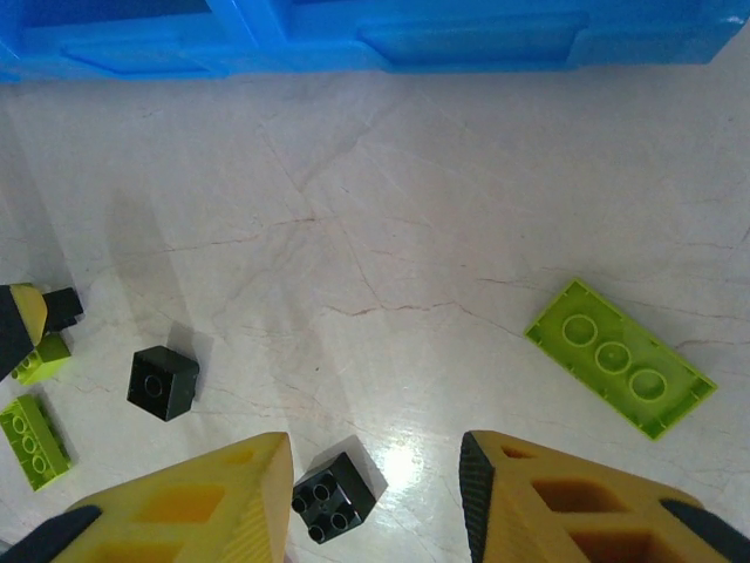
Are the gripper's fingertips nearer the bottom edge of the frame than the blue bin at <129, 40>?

Yes.

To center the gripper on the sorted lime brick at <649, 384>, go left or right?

right

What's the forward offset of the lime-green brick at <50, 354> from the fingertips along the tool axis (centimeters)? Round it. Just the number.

19

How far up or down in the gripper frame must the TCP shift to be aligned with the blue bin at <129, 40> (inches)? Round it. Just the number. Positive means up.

3

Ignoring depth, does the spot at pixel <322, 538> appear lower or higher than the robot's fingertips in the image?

Lower.

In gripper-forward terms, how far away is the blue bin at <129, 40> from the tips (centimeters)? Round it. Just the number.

15

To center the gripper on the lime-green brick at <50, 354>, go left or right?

left

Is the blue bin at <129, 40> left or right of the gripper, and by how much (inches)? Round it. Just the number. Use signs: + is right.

-4

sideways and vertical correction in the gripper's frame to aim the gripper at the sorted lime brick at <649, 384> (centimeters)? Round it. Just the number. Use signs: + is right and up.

(11, -4)

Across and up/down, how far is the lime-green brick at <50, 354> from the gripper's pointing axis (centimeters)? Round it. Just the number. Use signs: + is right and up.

(-22, -11)

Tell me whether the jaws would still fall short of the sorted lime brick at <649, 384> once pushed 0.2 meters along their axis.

No.

